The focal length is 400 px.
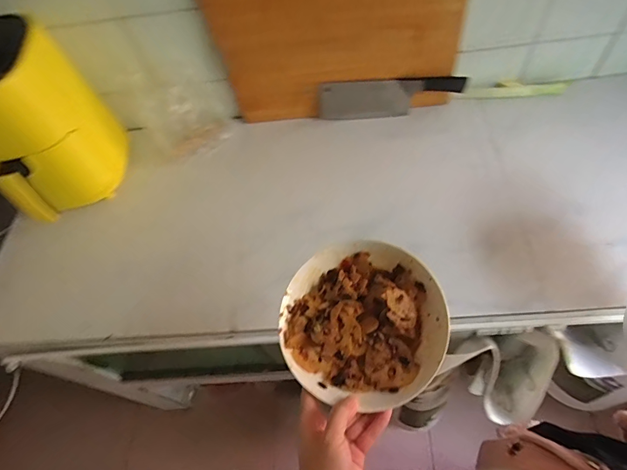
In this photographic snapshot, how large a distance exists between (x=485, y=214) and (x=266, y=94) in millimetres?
501

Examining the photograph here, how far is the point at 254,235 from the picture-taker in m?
0.716

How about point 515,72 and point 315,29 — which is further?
point 515,72

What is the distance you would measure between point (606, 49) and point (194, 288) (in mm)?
904

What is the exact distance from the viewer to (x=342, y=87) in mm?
802

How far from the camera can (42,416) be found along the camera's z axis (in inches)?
52.47

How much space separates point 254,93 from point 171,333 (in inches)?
19.85

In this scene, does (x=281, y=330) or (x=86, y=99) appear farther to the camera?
(x=86, y=99)

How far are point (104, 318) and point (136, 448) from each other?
86.2 cm

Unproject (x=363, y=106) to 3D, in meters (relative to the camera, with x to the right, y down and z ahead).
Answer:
(0.104, -0.266, 0.823)

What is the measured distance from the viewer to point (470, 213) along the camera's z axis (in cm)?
69.8

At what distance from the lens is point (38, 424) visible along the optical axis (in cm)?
132.7

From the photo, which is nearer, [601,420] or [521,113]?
[521,113]

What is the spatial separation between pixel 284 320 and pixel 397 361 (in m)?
0.132

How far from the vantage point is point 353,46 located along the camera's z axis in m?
0.727

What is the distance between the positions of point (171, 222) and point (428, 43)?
587 millimetres

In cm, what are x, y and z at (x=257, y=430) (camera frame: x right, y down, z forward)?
(-18.0, 63.4, 128.3)

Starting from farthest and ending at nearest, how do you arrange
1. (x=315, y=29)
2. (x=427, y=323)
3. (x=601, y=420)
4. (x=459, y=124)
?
(x=601, y=420) > (x=459, y=124) > (x=315, y=29) > (x=427, y=323)

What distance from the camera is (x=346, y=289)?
0.459 m

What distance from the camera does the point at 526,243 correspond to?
66.0 cm

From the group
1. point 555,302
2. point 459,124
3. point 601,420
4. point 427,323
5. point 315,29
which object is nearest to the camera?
point 427,323

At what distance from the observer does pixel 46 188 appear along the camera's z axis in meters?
0.714

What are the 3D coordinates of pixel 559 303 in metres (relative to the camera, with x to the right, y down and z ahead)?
(0.377, 0.104, 0.600)
